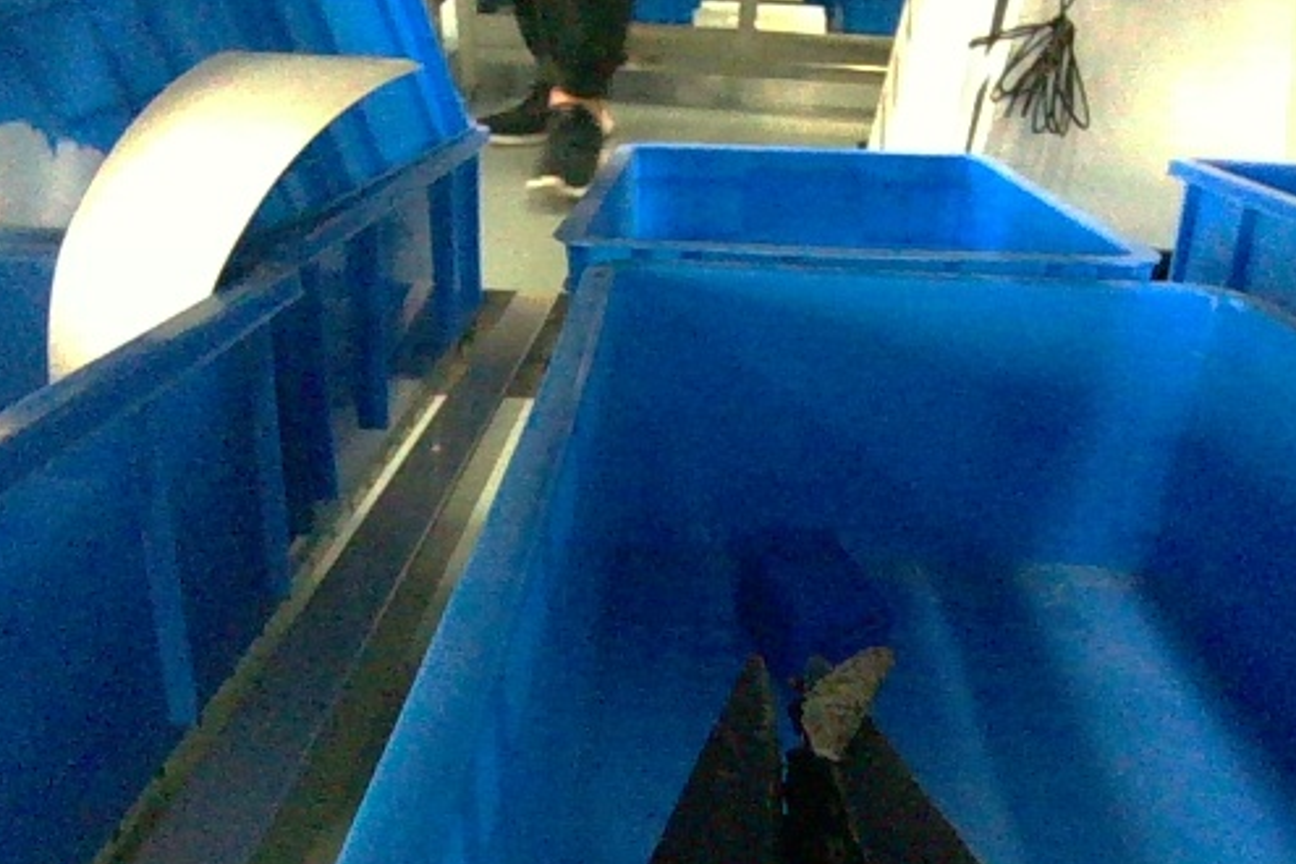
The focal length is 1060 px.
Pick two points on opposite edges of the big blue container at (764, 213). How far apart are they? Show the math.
True size: about 32.0 cm
Edge pixels: (574, 213), (1079, 213)
Apparent size = 1079 - 574 = 505 px
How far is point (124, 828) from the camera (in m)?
0.38
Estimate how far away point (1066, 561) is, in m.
0.57
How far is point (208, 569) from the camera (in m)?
0.43
